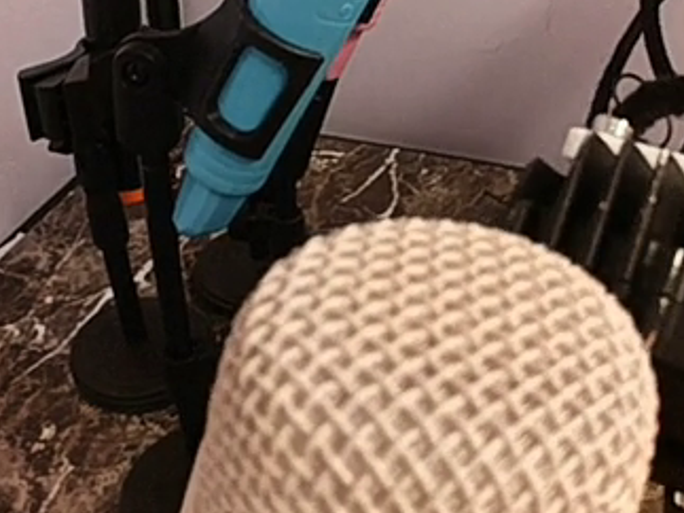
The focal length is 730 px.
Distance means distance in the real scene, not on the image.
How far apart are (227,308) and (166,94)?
33.8cm

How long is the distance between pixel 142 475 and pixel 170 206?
225 millimetres

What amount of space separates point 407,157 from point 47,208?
38.1 cm

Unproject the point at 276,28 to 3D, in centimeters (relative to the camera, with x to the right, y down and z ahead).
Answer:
(-1.9, -6.6, 20.3)

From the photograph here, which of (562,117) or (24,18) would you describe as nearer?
(24,18)

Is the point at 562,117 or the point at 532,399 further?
the point at 562,117

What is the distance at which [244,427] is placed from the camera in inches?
2.67

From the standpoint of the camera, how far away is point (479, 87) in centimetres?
78.6

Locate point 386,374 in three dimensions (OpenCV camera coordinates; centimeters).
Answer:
(0.4, 1.0, 6.4)

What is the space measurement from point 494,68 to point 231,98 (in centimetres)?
60.2

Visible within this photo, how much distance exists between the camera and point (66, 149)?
16.43 inches

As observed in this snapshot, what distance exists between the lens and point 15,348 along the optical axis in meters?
0.535

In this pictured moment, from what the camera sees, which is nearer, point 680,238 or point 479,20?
point 680,238

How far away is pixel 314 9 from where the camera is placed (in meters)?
0.197

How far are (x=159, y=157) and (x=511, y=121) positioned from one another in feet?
1.991

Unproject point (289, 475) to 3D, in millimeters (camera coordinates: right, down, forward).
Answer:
(-5, 20, 65)

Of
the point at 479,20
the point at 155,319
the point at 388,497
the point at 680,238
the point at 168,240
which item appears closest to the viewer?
the point at 388,497

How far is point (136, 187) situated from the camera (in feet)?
1.492

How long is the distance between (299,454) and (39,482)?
0.443 metres

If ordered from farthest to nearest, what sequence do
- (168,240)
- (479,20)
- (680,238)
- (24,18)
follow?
(479,20) → (24,18) → (168,240) → (680,238)

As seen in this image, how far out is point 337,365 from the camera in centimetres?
6.5

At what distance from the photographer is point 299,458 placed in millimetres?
64

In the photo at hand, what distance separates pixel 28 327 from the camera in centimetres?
55.4
